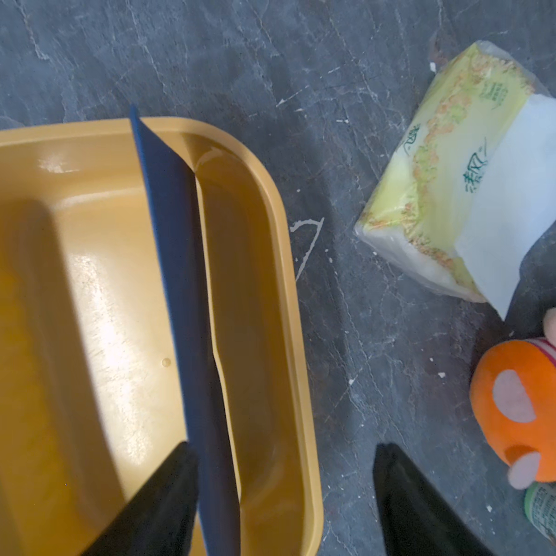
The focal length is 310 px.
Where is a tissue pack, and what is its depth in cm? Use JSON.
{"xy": [442, 192], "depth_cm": 18.2}
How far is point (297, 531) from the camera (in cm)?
18.2
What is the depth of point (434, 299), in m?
0.243
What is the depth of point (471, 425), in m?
0.266
